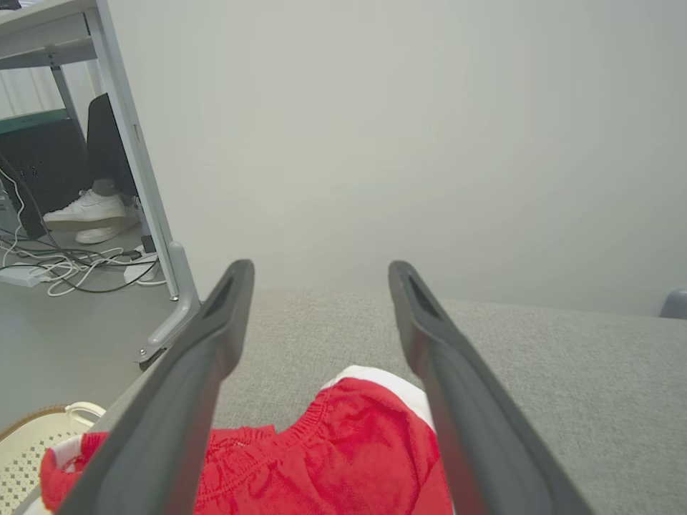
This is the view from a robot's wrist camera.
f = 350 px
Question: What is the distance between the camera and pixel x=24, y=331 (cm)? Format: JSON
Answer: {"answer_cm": 95.4}

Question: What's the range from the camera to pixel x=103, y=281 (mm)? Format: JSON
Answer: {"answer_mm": 1156}

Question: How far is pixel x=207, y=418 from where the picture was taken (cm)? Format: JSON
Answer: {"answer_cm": 6.9}

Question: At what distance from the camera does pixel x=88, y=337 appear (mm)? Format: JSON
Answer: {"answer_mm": 916}

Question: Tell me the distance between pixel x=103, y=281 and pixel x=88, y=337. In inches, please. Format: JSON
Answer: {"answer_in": 12.0}

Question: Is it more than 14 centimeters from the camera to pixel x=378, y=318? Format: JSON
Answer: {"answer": true}

